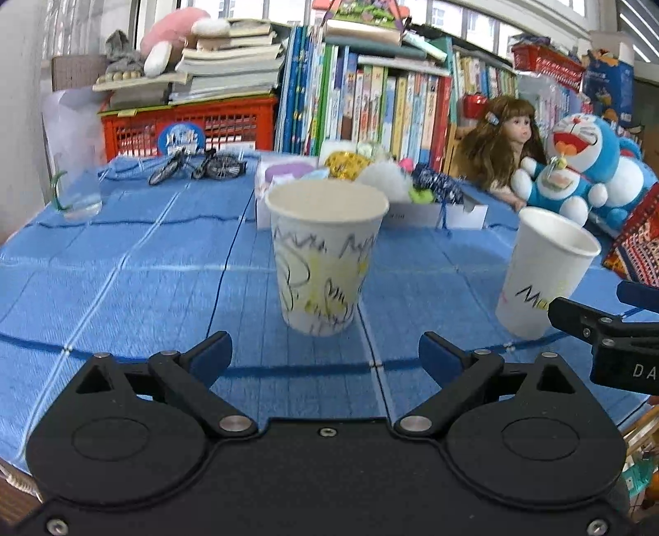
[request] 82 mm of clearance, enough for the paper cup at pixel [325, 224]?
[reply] yes
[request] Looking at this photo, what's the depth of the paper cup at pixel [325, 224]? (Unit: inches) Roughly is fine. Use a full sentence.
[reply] Seen from the camera, the paper cup at pixel [325, 224] lies at a depth of 6 in.
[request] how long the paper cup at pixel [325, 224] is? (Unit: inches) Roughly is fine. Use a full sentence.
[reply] At full length, the paper cup at pixel [325, 224] measures close to 4 in.
